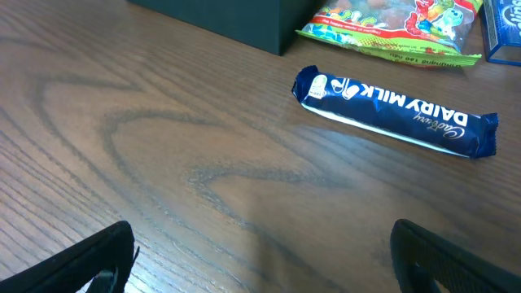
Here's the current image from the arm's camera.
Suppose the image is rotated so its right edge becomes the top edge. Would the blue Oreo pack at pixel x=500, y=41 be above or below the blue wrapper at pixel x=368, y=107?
above

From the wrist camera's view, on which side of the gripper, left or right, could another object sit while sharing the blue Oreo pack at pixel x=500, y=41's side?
right

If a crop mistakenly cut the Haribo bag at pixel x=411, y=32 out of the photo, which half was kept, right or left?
left

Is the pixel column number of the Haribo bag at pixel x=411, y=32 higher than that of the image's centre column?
yes

